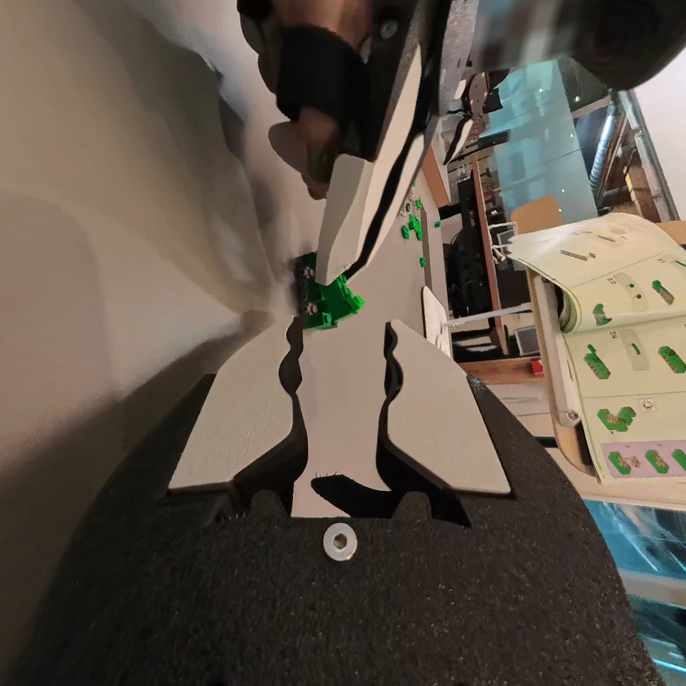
(1) How far does the camera sit from the surface at (333, 227)?
A: 4.8 inches B: 8.2 inches C: 13.8 inches D: 2.8 inches
Solution: A
(2) What's the z-distance of the surface at (130, 489) from the camera?
A: 2.4 inches B: 1.5 inches C: 1.0 inches
Solution: A
(3) If I'm looking through this camera, how far away is the surface at (481, 448)?
A: 1.7 inches B: 4.5 inches C: 1.0 inches D: 2.7 inches
Solution: D
(4) For this image, determine the depth of the surface at (493, 204).
A: 448.3 inches B: 732.6 inches C: 274.3 inches D: 167.9 inches
Solution: D
(5) which one is more distant the surface at (394, 197) or the surface at (357, 165)
A: the surface at (357, 165) B: the surface at (394, 197)
Solution: B
(6) Measure the surface at (481, 448) to the surface at (333, 227), straight line.
A: 3.9 inches B: 2.6 inches
Solution: A
